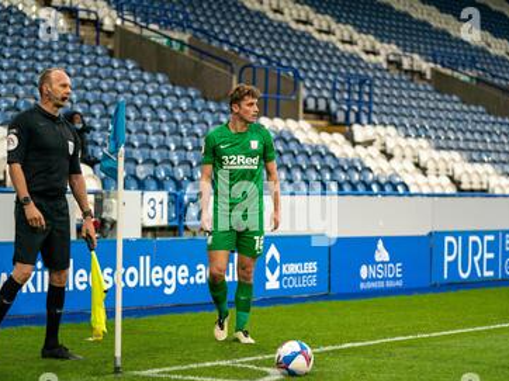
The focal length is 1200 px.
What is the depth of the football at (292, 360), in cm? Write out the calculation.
Edge pixels: (274, 358), (313, 358)
Real size ≈ 28.6 cm
Size in the image = 313 - 274 = 39 px
Distance from the camera = focal length · real size / size in the image = 1200 · 28.6 / 39 = 880.0 cm
